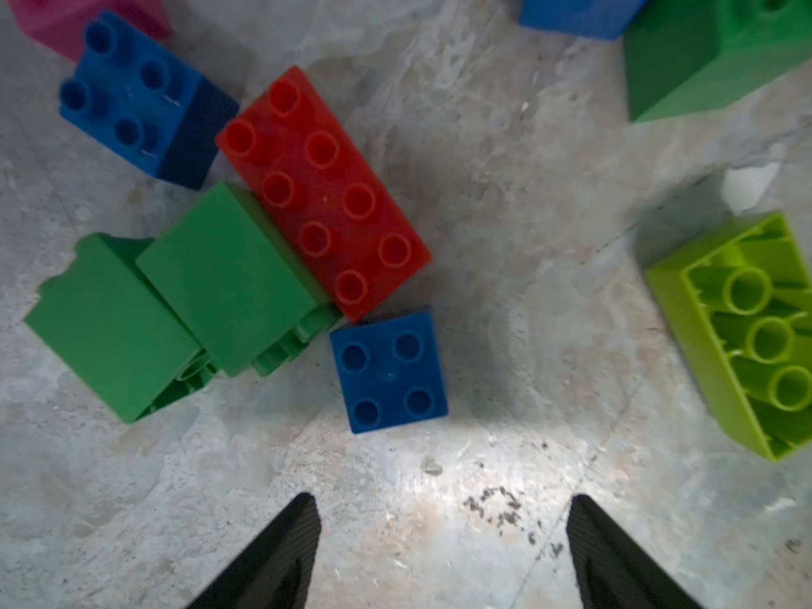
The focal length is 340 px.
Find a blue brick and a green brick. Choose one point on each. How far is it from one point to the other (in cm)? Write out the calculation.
Blue brick: pixel (135, 98), depth ≈ 9.8 cm
Green brick: pixel (734, 290), depth ≈ 10.6 cm
Gap in the image plane ≈ 18.6 cm
Depth gap = 10.6 − 9.8 = 0.8 cm
Total distance = √(gap in the image plane² + depth gap²) = √(18.6² + 0.8²) = 18.6 cm
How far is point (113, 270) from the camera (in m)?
0.091
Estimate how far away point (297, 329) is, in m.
0.097
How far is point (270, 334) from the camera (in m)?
0.093
